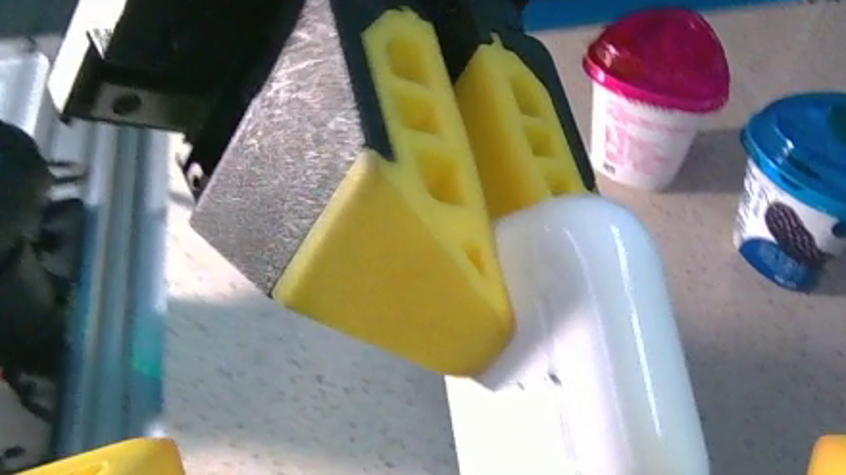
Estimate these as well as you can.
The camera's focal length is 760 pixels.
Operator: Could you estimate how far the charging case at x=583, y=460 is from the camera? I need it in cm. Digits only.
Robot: 11.3
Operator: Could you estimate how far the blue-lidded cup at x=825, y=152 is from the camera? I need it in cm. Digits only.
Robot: 44.4
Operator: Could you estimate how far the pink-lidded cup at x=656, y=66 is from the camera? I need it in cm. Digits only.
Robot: 49.9
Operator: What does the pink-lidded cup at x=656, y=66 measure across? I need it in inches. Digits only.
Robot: 3.6
